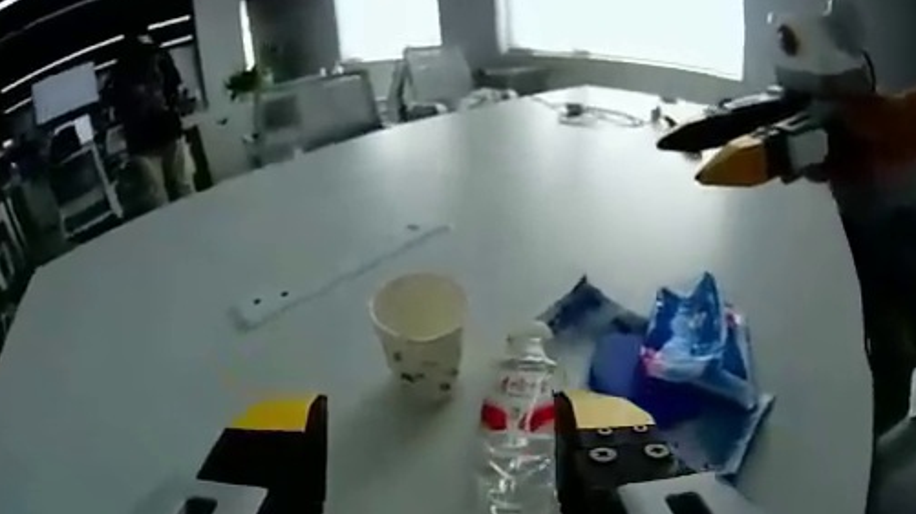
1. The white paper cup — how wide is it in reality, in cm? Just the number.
5.4
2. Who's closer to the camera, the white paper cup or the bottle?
bottle
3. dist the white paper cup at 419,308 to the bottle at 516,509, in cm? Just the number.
16.0
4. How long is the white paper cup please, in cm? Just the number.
8.7
